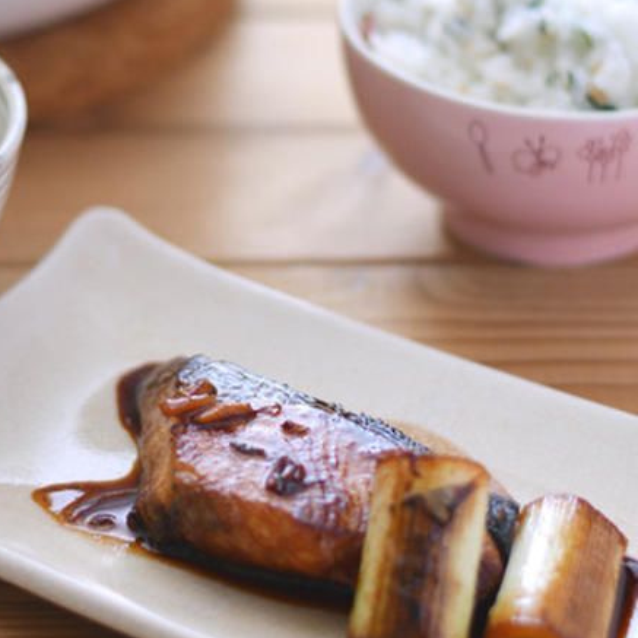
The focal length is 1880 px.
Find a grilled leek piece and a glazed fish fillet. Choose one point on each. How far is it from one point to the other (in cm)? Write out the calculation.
Grilled leek piece: pixel (419, 568), depth ≈ 37.3 cm
Glazed fish fillet: pixel (267, 473), depth ≈ 40.0 cm
Offset in the image plane ≈ 3.3 cm
Depth offset = 40.0 - 37.3 = 2.7 cm
Total distance = √(offset in the image plane² + depth offset²) = √(3.3² + 2.7²) = 4.3 cm
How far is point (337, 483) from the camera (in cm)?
39.7
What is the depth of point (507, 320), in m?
0.513
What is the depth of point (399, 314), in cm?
51.8
